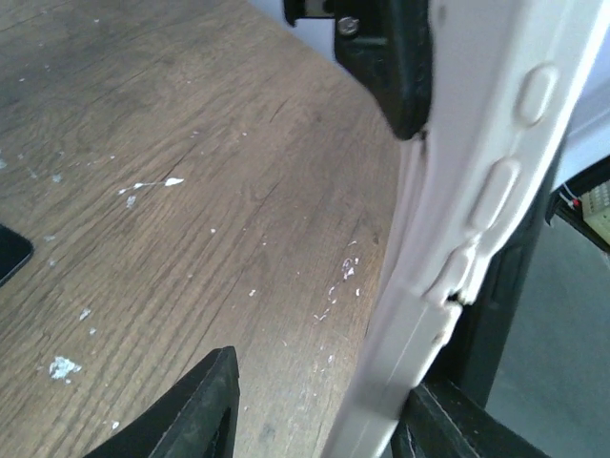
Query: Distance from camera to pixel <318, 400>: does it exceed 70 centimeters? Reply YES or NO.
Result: NO
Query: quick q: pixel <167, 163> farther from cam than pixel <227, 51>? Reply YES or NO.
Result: NO
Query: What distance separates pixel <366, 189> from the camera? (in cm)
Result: 54 centimeters
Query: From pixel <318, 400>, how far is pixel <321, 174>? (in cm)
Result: 29 centimeters
